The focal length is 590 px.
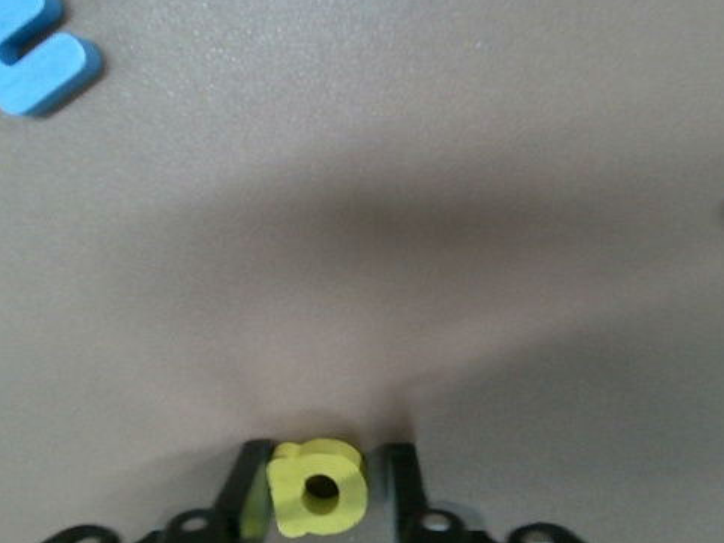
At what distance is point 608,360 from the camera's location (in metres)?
0.148

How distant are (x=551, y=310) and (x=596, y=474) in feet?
0.158

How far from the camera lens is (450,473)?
15.6 centimetres

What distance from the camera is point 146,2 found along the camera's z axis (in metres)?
0.128

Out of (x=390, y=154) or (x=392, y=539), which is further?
(x=392, y=539)

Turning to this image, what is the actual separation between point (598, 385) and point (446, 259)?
0.052 metres

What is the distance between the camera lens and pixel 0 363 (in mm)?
150

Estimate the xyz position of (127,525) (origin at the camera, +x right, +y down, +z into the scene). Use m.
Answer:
(-0.064, 0.070, 0.161)

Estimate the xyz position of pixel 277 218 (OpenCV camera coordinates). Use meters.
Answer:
(-0.020, -0.013, 0.140)

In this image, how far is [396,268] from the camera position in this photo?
0.143 meters

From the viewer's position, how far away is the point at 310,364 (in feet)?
0.489

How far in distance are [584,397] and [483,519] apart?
4.3 cm

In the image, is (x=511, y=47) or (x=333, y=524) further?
(x=333, y=524)

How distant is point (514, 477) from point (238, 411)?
0.075 meters

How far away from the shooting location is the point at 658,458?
6.08 inches

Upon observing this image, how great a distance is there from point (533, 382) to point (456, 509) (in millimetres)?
41

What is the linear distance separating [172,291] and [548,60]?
10.5cm

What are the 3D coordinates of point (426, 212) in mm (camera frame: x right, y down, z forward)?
(15, -14, 139)

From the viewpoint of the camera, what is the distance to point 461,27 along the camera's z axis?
129mm

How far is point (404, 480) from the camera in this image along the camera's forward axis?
0.454 feet
